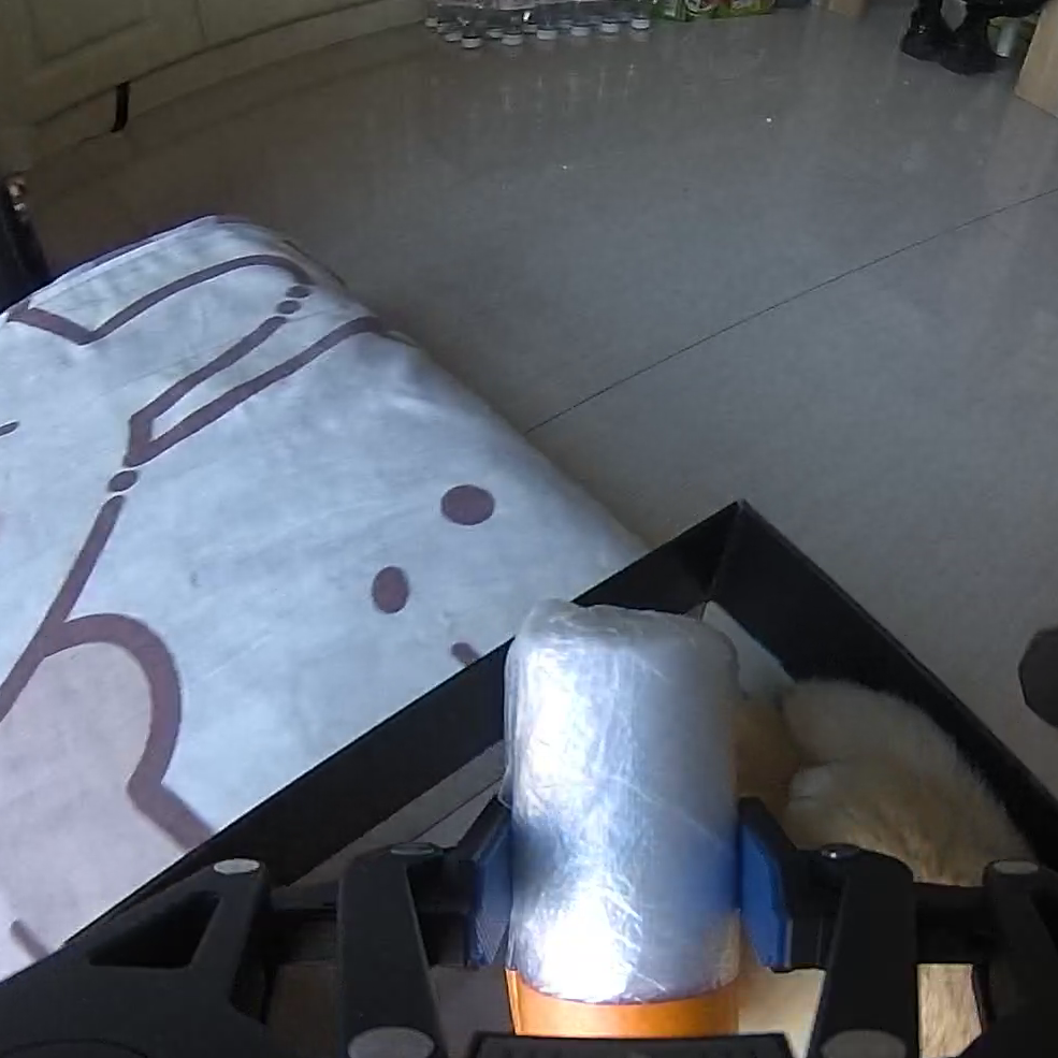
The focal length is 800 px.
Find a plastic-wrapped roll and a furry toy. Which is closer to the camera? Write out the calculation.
Plastic-wrapped roll: pixel (620, 706), depth ≈ 12.5 cm
Furry toy: pixel (853, 768), depth ≈ 18.0 cm
Depths: 12.5 < 18.0
Closer to the camera: plastic-wrapped roll
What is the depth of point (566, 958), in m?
0.12
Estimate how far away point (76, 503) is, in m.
0.27
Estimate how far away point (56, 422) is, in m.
0.29
